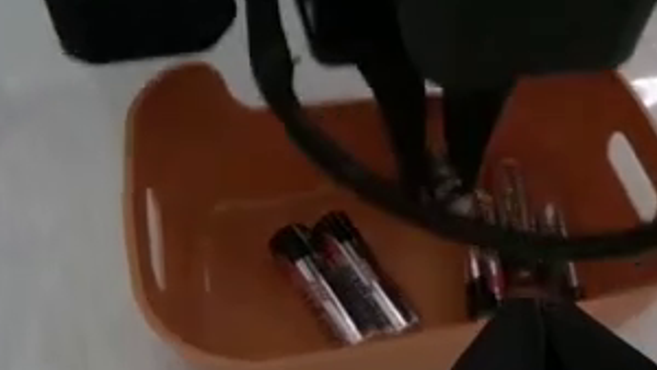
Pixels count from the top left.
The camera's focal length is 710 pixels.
> Which lies at the greater depth: the spot at pixel <605, 44> or the spot at pixel <147, 154>?
the spot at pixel <147, 154>
> Which lies at the greater depth: the spot at pixel <369, 123> or the spot at pixel <563, 66>?
the spot at pixel <369, 123>
> Which lies at the greater depth: the spot at pixel <629, 18> or the spot at pixel <62, 112>?
the spot at pixel <62, 112>
> What's the range from the camera to the spot at pixel <209, 130>? (Unit: centimeters)
23.9 centimetres
> What's the as-the-crow-flies distance from the spot at pixel <62, 112> to the spot at pixel <369, 123>? (Unit: centimeters)
12.3 centimetres
> distance from the spot at pixel <209, 130> to the spot at pixel <563, 66>? (Unit: centimeters)
13.0 centimetres
> how far between the spot at pixel <629, 18> and the spot at pixel <605, 44>
(Unit: centimeters)
0.7 centimetres
